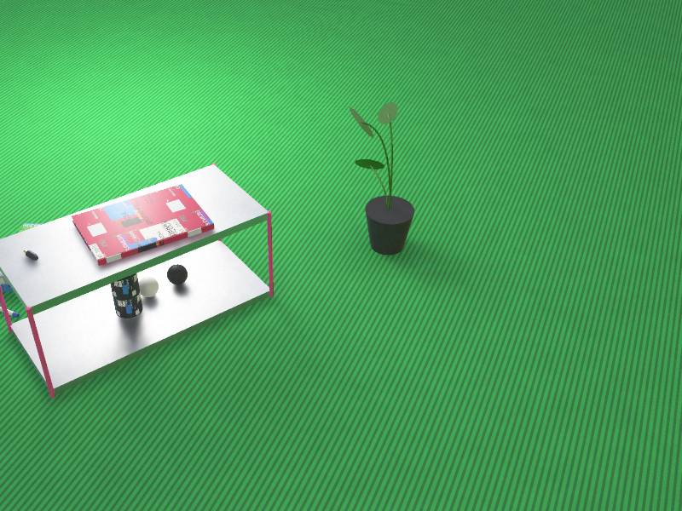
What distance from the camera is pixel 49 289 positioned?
55.10 inches

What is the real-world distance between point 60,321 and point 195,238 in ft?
1.124

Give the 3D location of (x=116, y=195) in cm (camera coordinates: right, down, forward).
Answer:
(-54.4, -14.6, 200.0)

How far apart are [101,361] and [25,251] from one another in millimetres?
248

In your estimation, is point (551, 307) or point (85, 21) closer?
point (551, 307)

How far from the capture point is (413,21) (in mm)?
2874

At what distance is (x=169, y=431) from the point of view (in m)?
1.442

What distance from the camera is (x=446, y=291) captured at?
175.5 cm

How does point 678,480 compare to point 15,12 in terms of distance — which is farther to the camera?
point 15,12

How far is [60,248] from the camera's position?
1.489m

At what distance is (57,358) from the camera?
154.9 cm

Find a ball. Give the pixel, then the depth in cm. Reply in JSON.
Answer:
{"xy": [148, 286], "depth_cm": 166.1}

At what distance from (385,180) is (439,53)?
787 mm

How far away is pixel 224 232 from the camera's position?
1.550 metres

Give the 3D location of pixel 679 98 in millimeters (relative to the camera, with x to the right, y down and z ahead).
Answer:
(1015, -472, 2479)

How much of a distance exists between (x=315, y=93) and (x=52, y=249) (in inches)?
45.43

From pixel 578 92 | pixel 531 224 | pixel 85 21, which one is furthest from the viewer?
pixel 85 21

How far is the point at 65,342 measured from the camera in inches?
62.23
